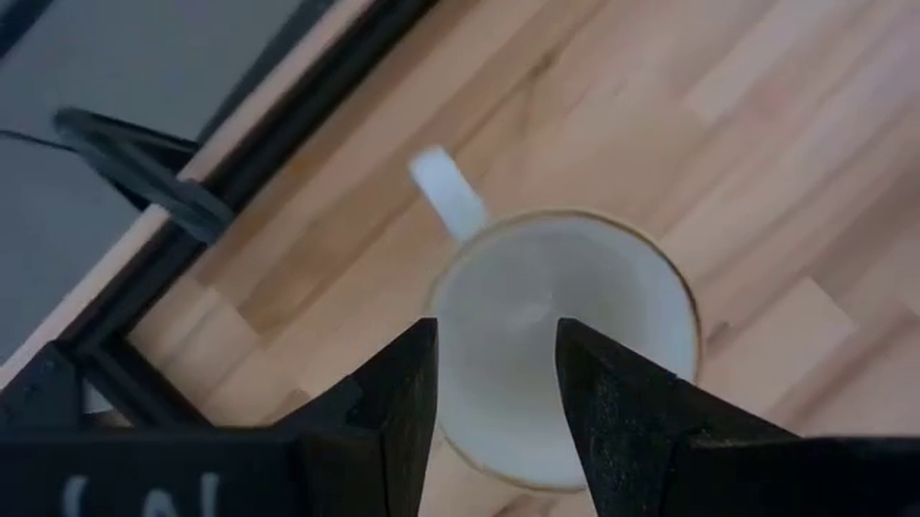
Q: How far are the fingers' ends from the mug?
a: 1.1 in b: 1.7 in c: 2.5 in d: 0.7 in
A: b
